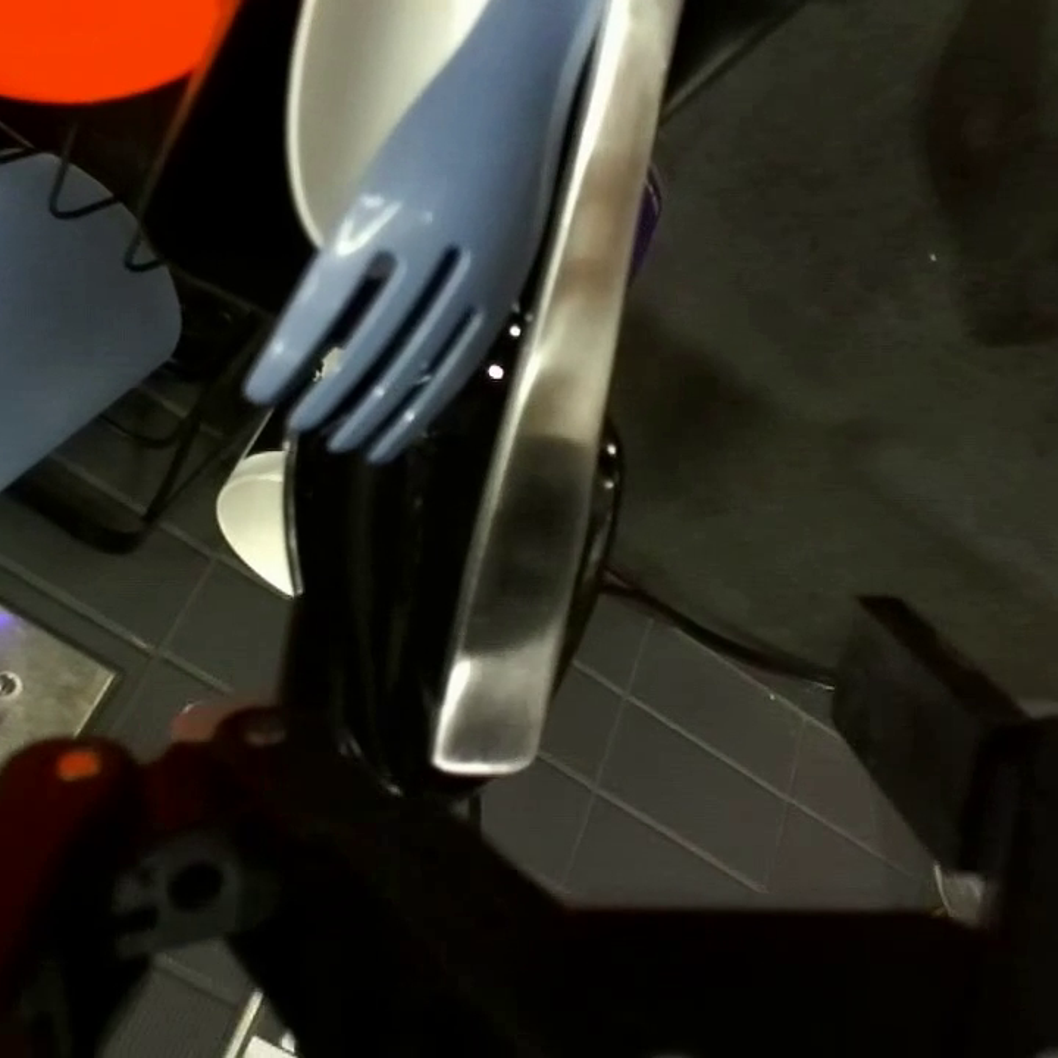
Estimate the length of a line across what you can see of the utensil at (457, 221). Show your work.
Real size ≈ 2.4 cm
Edges: (367, 168), (529, 263)
Size in the image = √((529 − 367)² + (263 − 168)²) = 188 px
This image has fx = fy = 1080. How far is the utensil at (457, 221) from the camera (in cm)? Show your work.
Distance from the camera = focal length × real size ÷ size in the image = 1080 × 2.4 ÷ 188 = 13.8 cm
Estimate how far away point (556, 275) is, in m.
0.139
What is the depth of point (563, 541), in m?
0.155
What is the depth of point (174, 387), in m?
0.431
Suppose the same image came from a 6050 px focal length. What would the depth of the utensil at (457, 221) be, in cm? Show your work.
Distance from the camera = focal length × real size ÷ size in the image = 6050 × 2.4 ÷ 188 = 77.2 cm
